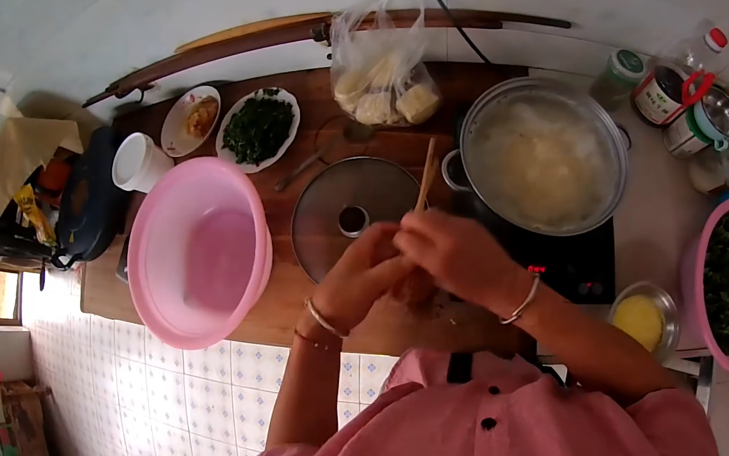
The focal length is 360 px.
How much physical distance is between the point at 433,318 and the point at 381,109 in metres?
0.391

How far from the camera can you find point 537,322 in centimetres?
31.4

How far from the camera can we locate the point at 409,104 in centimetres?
64.8

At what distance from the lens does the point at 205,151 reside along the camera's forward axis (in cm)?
75.9

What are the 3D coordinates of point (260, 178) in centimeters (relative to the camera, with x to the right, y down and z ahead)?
(-22.2, -10.6, 73.9)

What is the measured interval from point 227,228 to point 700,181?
1.008 metres

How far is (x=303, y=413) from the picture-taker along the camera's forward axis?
1.159 ft

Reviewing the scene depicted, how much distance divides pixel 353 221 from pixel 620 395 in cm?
47.2

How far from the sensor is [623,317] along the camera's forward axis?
0.522 metres

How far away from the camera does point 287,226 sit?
68.9 cm

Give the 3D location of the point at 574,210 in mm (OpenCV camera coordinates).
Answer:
(321, -34, 490)

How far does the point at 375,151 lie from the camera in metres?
0.694

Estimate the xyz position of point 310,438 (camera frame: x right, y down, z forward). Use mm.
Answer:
(-70, 230, 353)

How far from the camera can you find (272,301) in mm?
656

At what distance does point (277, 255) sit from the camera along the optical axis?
67.9cm

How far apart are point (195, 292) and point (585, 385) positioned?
713 mm

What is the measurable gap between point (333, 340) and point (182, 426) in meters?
1.761

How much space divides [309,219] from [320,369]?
1.212ft
